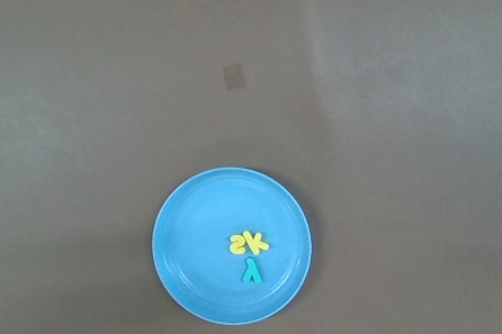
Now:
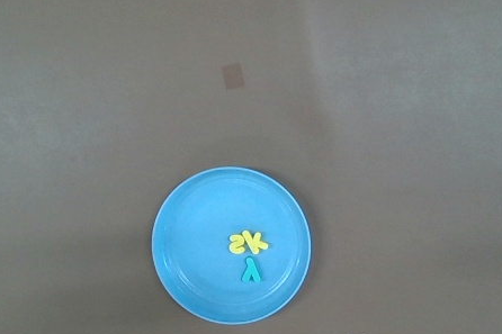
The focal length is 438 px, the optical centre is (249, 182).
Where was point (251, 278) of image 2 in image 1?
[252, 278]
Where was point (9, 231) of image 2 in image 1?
[9, 231]
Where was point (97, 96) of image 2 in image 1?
[97, 96]
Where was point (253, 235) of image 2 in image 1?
[254, 236]
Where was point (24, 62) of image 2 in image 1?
[24, 62]
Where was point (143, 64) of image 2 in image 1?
[144, 64]
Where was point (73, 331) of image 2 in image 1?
[73, 331]
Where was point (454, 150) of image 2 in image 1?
[454, 150]
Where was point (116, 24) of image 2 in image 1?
[117, 24]
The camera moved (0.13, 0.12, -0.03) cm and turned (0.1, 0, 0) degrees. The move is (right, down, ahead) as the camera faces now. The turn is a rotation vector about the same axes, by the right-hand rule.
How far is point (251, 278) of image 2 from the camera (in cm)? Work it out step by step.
Match in image 1: (252, 278)
Lens distortion: small
With the camera's turn undone = (252, 278) rotated by (-0.1, 0, 0) degrees = (252, 279)
Shift in x = 252 - 251 = 1 px, too small to triangulate
Depth by eye ≈ 55.5 cm
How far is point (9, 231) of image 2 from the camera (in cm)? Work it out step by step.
Match in image 1: (9, 231)
Lens distortion: small
With the camera's turn undone = (9, 231) rotated by (-0.1, 0, 0) degrees = (9, 232)
Shift in y = 232 - 231 = 1 px, too small to triangulate
Depth by eye ≈ 58.5 cm
